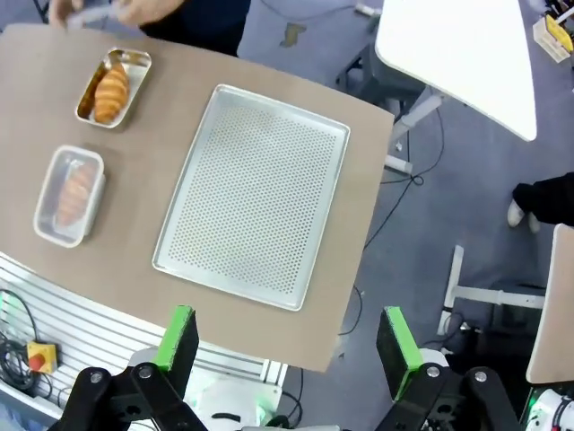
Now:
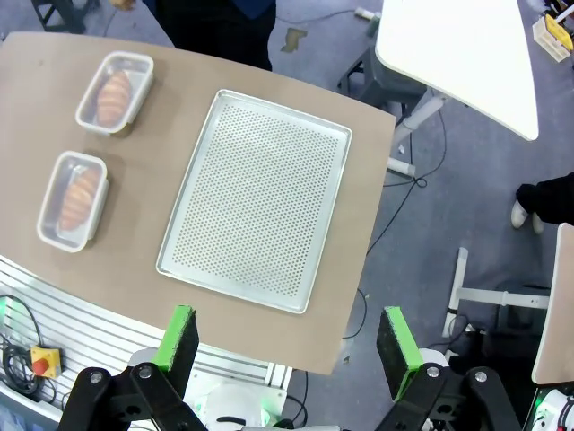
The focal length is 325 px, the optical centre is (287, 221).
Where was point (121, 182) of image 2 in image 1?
[118, 177]
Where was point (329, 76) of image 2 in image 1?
[327, 72]
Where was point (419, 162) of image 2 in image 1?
[416, 160]
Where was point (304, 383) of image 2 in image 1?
[299, 380]
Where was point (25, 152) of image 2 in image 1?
[22, 146]
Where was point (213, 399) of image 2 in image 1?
[208, 395]
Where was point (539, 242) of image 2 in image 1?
[535, 242]
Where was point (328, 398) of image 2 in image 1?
[323, 394]
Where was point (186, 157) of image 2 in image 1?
[183, 152]
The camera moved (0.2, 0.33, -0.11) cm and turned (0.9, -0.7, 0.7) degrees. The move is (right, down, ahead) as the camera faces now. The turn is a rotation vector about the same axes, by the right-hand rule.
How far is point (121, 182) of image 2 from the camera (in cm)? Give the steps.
Match in image 1: (118, 177)
Lens distortion: too large to triangulate
Depth ≈ 61.5 cm
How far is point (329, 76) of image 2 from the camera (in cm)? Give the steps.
Match in image 1: (327, 72)
Lens distortion: too large to triangulate
Depth ≈ 168.3 cm
